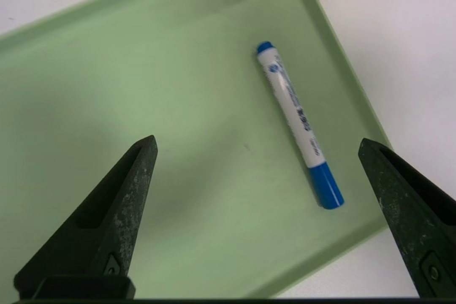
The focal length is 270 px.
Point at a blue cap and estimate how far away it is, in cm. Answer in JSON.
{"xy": [326, 185], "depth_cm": 21.9}
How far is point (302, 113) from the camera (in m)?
0.217
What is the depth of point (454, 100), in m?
0.253
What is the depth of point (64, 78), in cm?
21.0
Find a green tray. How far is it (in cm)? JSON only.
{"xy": [71, 93], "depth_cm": 21.0}
